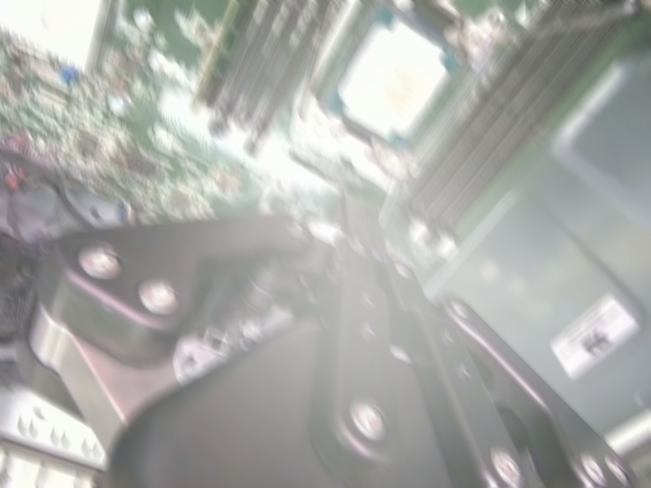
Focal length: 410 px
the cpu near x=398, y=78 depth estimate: 20.2 centimeters
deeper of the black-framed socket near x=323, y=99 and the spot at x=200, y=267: The black-framed socket near x=323, y=99
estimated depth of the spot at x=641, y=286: 14.3 centimeters
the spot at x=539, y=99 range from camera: 21.2 centimeters
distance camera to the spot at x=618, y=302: 14.7 centimeters
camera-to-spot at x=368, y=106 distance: 21.0 centimeters
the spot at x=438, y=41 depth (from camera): 19.8 centimeters
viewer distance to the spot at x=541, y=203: 20.9 centimeters
